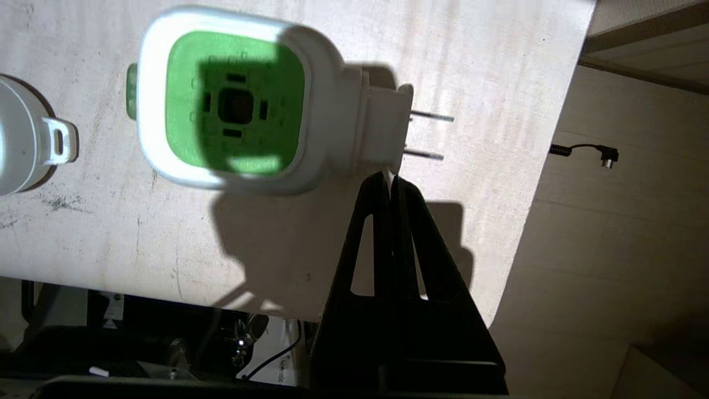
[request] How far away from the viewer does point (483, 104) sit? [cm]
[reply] Approximately 18.5 centimeters
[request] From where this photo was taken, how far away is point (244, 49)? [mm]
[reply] Approximately 91 millimeters
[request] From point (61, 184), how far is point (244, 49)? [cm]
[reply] Approximately 14.2 centimeters
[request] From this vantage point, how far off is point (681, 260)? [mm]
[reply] Approximately 1072 millimeters
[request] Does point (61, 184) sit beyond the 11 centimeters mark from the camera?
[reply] Yes
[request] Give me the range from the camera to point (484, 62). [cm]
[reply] Approximately 18.1 centimeters
